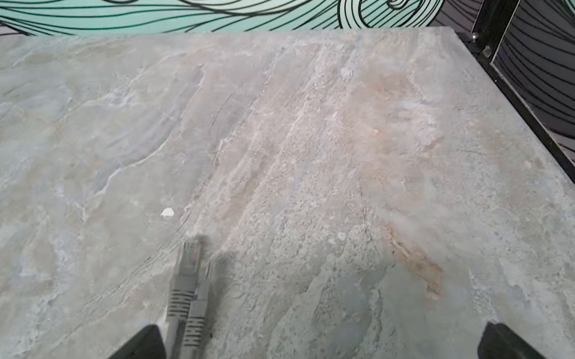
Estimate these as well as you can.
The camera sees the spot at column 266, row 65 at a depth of fourteen inches.
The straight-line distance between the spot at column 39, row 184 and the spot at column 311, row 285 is eight inches.
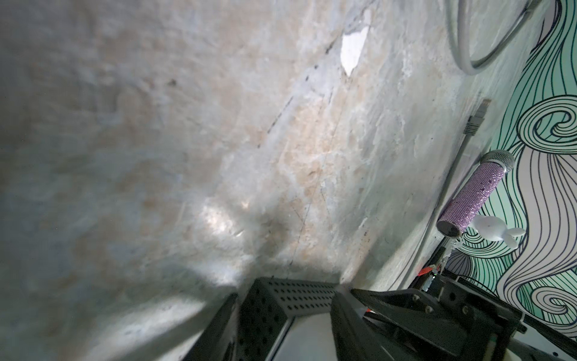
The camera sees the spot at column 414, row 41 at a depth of five inches.
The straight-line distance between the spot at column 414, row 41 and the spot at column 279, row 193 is five inches.
